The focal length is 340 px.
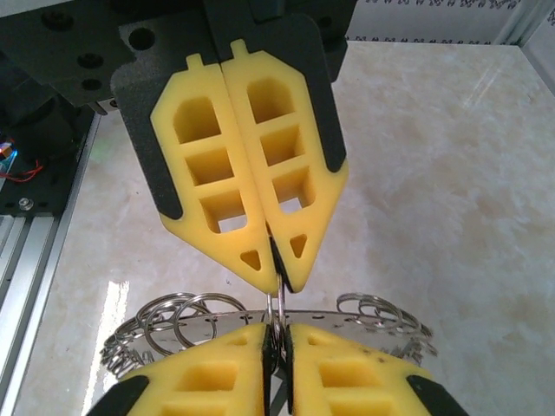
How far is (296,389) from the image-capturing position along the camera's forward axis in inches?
2.43

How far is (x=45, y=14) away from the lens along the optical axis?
0.082 m

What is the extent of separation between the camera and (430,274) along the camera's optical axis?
0.373 metres

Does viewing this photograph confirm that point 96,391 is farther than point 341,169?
Yes

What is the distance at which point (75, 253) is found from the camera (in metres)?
0.355

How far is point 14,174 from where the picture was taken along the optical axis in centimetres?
39.0

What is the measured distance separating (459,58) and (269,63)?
64.6cm

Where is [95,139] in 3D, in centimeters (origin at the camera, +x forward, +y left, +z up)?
(44.0, 23.6, 9.4)

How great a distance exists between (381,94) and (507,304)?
0.337 metres

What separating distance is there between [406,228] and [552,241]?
7.09 inches

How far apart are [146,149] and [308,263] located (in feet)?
0.168

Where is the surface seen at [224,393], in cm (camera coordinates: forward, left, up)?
(5.9, 0.9, -3.2)

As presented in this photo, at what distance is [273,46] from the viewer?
8.4 cm

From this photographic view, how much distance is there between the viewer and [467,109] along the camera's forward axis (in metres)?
0.523

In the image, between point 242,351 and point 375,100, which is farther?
point 375,100

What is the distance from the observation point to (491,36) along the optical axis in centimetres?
67.8

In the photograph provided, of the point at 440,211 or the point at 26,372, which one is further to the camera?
the point at 440,211
